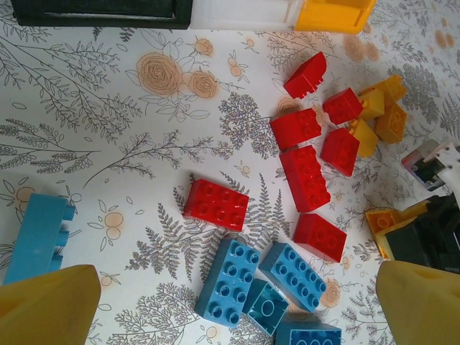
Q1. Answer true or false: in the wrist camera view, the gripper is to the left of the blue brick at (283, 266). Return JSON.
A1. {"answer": "true"}

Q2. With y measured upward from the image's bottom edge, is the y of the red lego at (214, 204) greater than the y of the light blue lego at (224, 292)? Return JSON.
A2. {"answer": "yes"}

